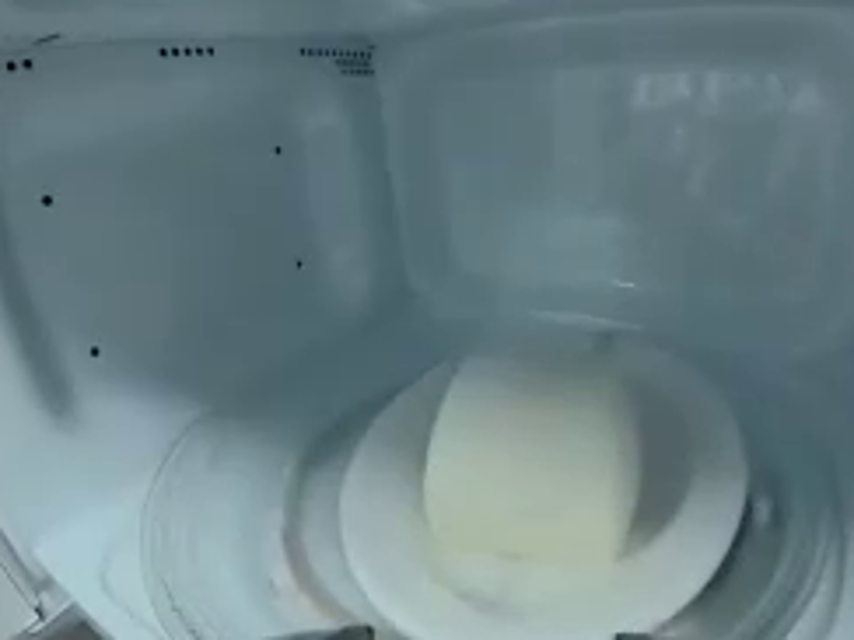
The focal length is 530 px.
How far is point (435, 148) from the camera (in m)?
0.300
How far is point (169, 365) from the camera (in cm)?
21.4
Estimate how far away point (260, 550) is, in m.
0.162
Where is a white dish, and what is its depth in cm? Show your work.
Position in the image: (526, 480)
Opposite edges: (426, 470), (639, 487)
Span in pixels = sqrt((639 - 426)^2 + (487 - 470)^2) = 214 px
Actual span ≈ 5.8 cm
Depth = focal length * actual span / span in pixels = 530 * 5.8 / 214 = 14.4 cm
